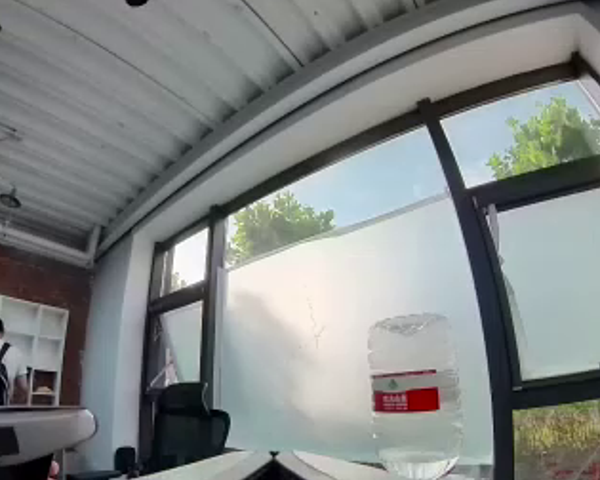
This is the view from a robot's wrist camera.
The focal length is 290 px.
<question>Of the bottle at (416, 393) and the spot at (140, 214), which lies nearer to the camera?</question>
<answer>Closer: the bottle at (416, 393)</answer>
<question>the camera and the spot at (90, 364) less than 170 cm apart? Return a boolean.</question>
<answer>false</answer>
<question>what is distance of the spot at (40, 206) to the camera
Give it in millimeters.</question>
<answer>About 2470 mm from the camera.</answer>
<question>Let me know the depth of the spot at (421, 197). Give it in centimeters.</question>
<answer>The camera is 146.0 cm from the spot at (421, 197).</answer>
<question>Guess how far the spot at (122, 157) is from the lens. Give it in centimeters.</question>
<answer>217.4 cm.</answer>
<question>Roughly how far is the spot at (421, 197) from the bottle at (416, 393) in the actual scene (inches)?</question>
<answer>Straight line: 42.9 in.</answer>
